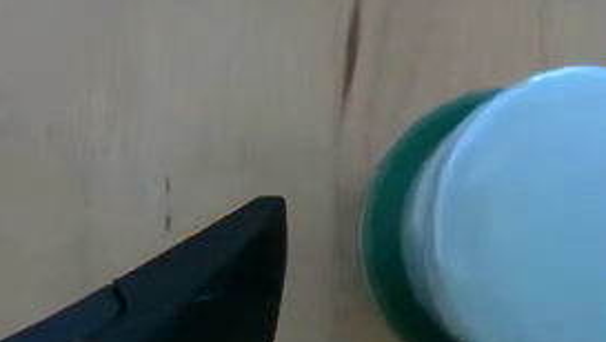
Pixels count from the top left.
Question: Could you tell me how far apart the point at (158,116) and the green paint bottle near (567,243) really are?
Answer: 4.5 inches.

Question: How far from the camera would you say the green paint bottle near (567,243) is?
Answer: 2.2 inches.

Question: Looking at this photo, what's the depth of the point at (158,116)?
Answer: 6.1 inches.

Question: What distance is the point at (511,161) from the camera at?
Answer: 2.2 inches.

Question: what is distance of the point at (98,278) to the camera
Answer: 6.0 inches.

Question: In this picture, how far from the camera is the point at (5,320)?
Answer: 6.0 inches.

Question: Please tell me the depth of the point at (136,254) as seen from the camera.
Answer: 6.0 inches.

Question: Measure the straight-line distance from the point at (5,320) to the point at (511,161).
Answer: 4.9 inches.

